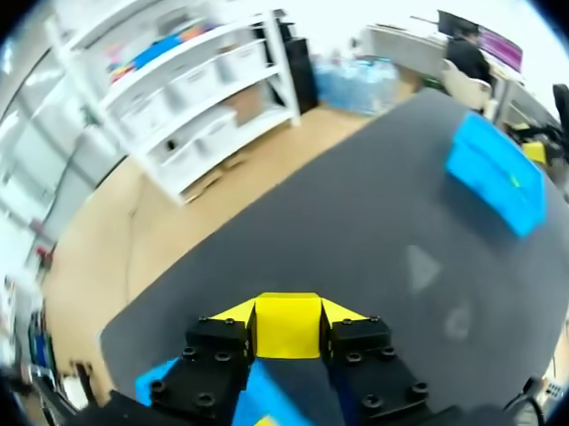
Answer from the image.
(1) depth from camera for the spot at pixel (300, 121)
Answer in feet.
Solution: 5.4 feet.
(2) the depth at the yellow cube @ (287, 335) (feet)?
Solution: 0.3 feet.
(3) How far is the spot at pixel (301, 58) from the spot at pixel (283, 123) (feet)?
Solution: 1.9 feet.
(4) Are the camera and the spot at pixel (283, 123) separated by more than 7.5 feet? Answer yes or no.
Solution: No.
(5) i need the depth for the spot at pixel (226, 101)
Answer in feet.
Solution: 4.2 feet.
